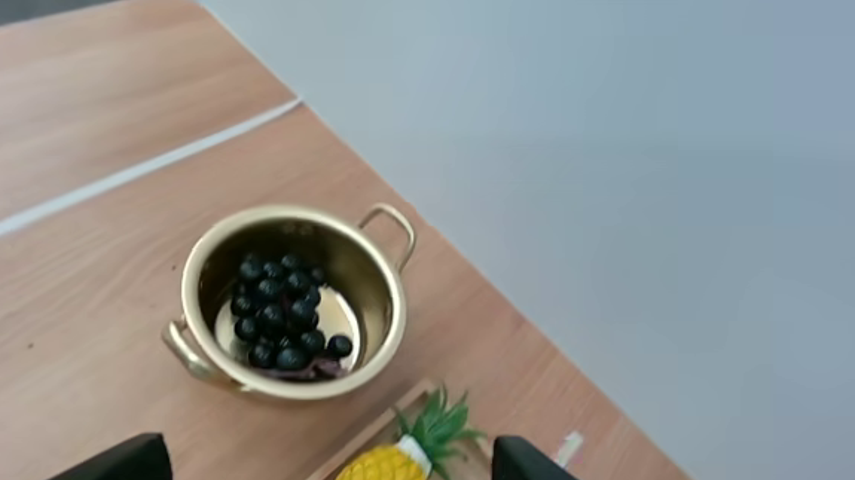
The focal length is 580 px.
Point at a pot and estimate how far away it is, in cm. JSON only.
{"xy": [360, 308], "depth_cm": 49.8}
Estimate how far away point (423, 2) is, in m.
0.467
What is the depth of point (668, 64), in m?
0.367
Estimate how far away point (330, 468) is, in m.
0.414
